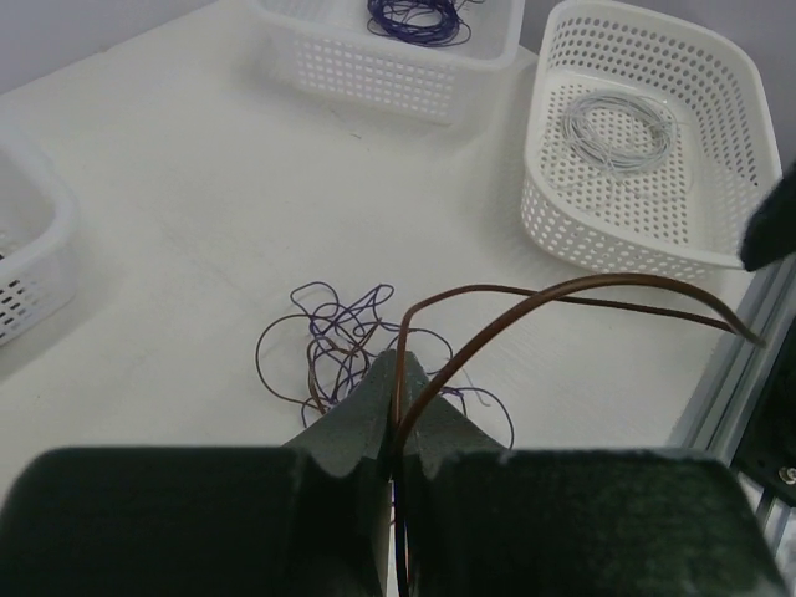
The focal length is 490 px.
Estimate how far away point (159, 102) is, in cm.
51.7
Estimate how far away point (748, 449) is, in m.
0.40
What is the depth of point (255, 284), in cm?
42.6
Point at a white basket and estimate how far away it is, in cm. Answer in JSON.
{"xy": [330, 55], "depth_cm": 47.7}
